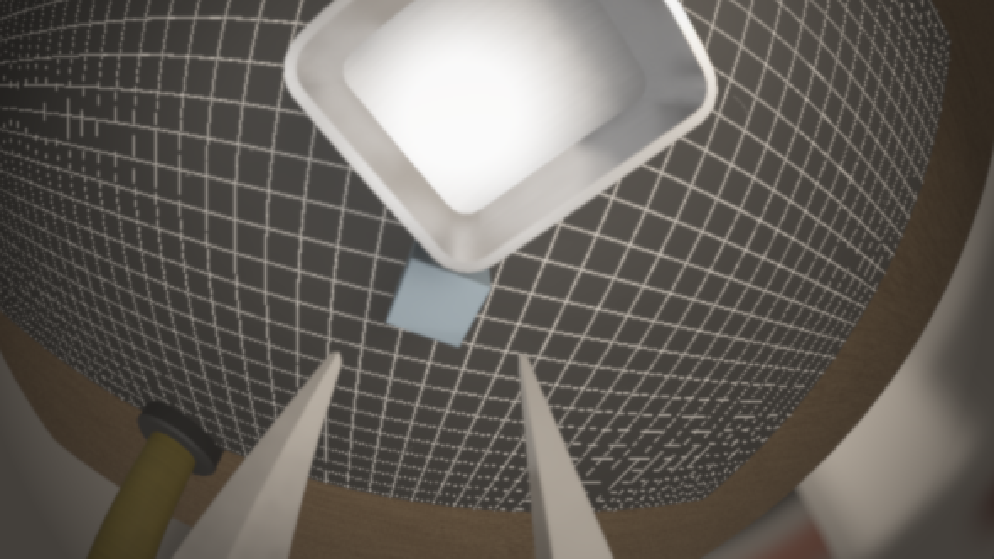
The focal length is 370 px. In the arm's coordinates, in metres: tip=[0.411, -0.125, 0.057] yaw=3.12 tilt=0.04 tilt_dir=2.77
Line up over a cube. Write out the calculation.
Cube: at (437, 298)
Spot straight below the gripper: (431, 316)
Offset right in the image ≈ 0.003 m
Offset up in the image ≈ 0.009 m
Image right, in the arm's axes = (cos(yaw), sin(yaw)) = (cos(3.12), sin(3.12)) = (-1.000, 0.022)
Image up, in the arm's axes = (-sin(yaw), cos(yaw)) = (-0.022, -1.000)
Move = offset right × image right + offset up × image up = 0.003 × (-1.000, 0.022) + 0.009 × (-0.022, -1.000) = (-0.003, -0.009) m
New position = tip + move = (0.411, -0.125) + (-0.003, -0.009) = (0.408, -0.134) m
Length of the move = √((-0.003)² + (-0.009)²) = 0.009 m
Lined up already (within 0.02 m)? 0.009 < 0.02, so yes
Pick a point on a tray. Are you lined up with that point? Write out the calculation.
Tray: at (499, 88)
Spot straight below the gripper: (431, 316)
Offset right in the image ≈ 0.028 m
Offset up in the image ≈ 0.086 m
Image right, in the arm's axes = (cos(yaw), sin(yaw)) = (cos(3.12), sin(3.12)) = (-1.000, 0.022)
Image up, in the arm's axes = (-sin(yaw), cos(yaw)) = (-0.022, -1.000)
Move = offset right × image right + offset up × image up = 0.028 × (-1.000, 0.022) + 0.086 × (-0.022, -1.000) = (-0.030, -0.085) m
New position = tip + move = (0.411, -0.125) + (-0.030, -0.085) = (0.381, -0.210) m
Length of the move = √((-0.030)² + (-0.085)²) = 0.090 m
Lined up (within 0.02 m)? 0.090 ≥ 0.02, so no
